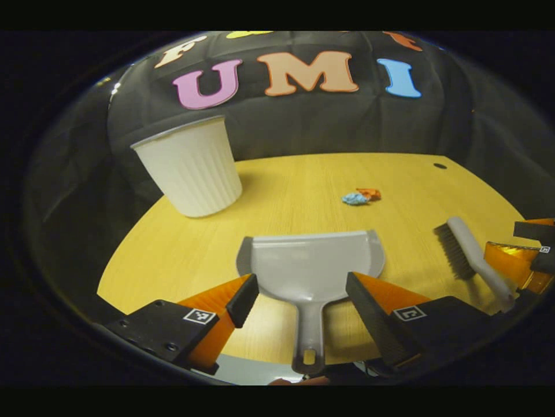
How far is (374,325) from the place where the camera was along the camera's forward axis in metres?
0.073

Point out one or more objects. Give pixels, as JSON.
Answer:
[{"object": "broom", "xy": [471, 255]}, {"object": "white ribbed garbage bin", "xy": [191, 168]}, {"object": "grey dustpan", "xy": [309, 266]}]

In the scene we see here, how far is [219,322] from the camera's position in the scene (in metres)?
0.075

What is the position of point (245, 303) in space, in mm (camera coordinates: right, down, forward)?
(-24, 74, 112)

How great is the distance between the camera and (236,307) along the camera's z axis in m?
0.097

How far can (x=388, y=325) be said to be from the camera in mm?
58

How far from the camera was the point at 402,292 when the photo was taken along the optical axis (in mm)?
86

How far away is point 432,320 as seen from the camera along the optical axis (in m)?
0.044

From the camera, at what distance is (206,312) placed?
76 millimetres

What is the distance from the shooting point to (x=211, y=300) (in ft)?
0.318
